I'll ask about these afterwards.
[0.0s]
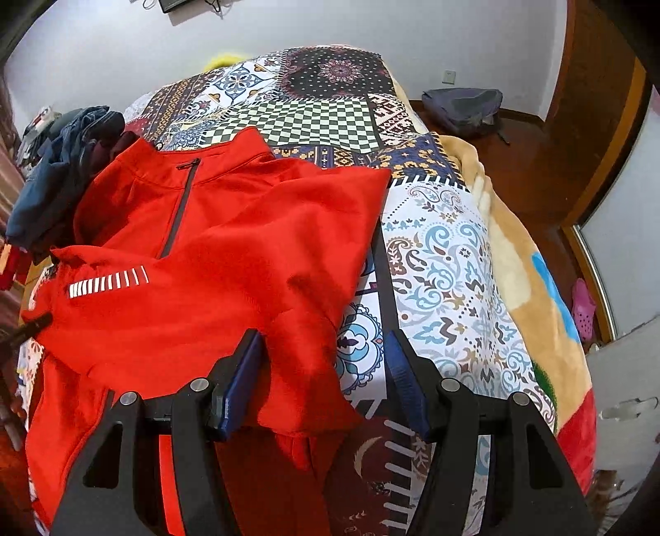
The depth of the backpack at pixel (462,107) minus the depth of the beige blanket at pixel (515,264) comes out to 73.7 cm.
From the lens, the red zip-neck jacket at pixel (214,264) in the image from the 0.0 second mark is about 15.4 cm away.
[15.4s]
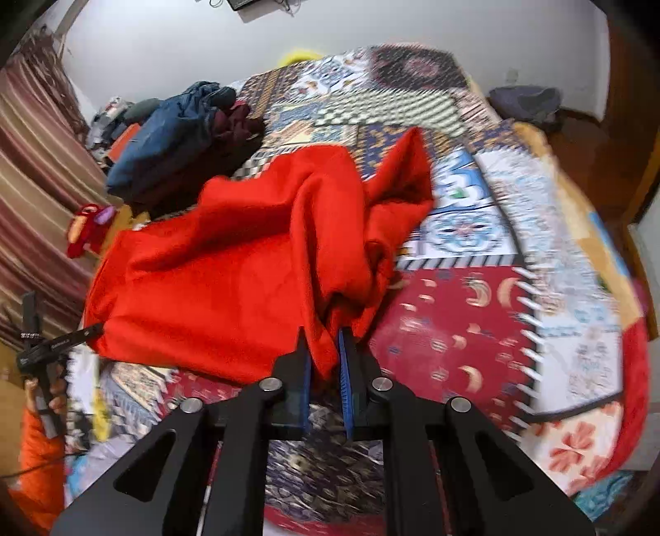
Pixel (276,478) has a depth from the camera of 10.3 cm.
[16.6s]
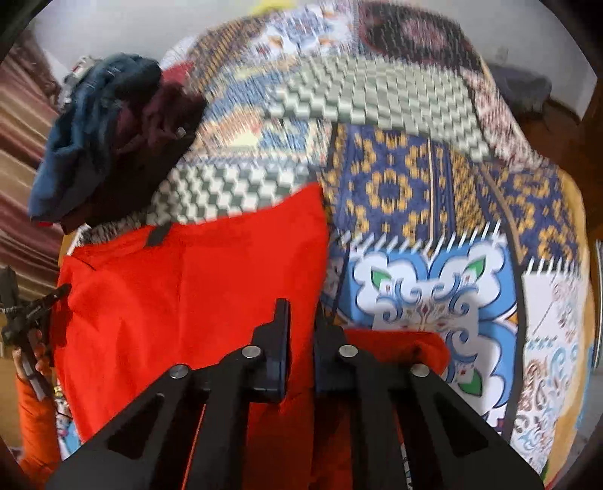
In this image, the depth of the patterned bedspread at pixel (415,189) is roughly 17.9 cm.
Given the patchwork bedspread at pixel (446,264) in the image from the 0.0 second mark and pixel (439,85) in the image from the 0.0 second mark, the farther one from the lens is pixel (439,85) in the image from the 0.0 second mark.
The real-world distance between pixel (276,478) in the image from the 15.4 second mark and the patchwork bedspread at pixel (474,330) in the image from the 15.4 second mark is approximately 13.5 cm.
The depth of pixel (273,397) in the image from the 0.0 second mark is 9.3 cm.
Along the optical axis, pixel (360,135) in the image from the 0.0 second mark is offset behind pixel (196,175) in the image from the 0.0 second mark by 6.7 cm.
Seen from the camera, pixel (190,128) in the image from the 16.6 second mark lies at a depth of 24.2 cm.
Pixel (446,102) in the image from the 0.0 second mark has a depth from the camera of 92.5 cm.
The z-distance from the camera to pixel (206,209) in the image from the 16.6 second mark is 22.7 cm.
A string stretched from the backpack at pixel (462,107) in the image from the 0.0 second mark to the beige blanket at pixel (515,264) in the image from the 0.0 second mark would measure 120.9 cm.
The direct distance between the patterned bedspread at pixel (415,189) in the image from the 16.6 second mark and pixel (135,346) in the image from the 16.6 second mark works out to 28.5 cm.
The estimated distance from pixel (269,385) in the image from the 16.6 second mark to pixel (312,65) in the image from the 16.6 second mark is 36.4 cm.
